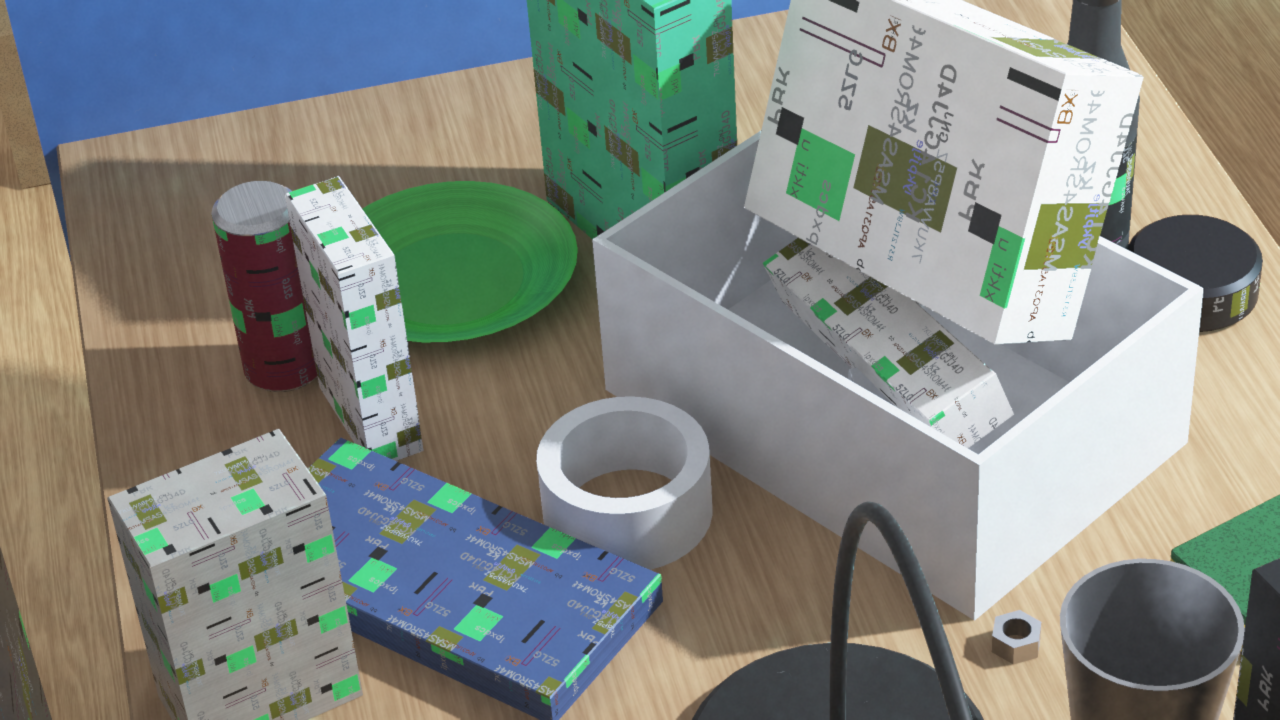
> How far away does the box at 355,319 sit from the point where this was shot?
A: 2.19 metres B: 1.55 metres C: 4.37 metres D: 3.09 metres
B
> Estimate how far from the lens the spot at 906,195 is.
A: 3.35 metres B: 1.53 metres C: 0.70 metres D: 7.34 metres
B
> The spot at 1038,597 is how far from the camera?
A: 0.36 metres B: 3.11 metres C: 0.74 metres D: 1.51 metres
D
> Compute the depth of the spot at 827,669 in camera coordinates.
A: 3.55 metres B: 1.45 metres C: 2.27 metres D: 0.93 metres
B
